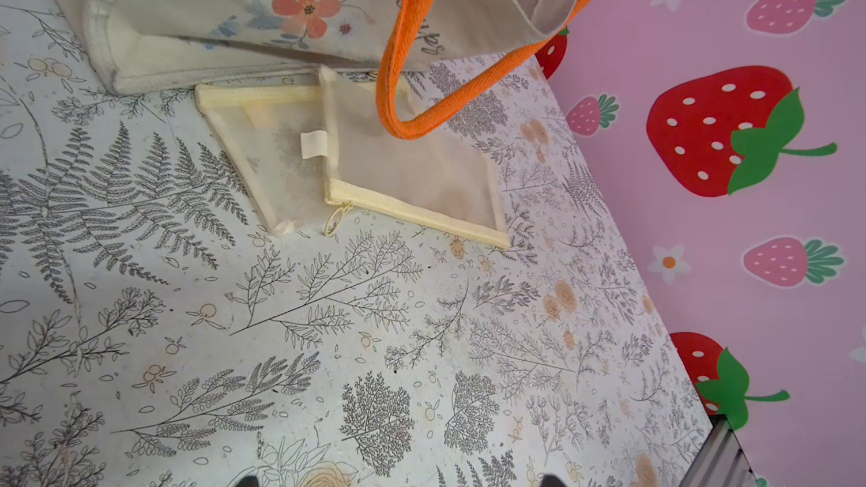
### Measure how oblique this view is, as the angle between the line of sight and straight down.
roughly 48°

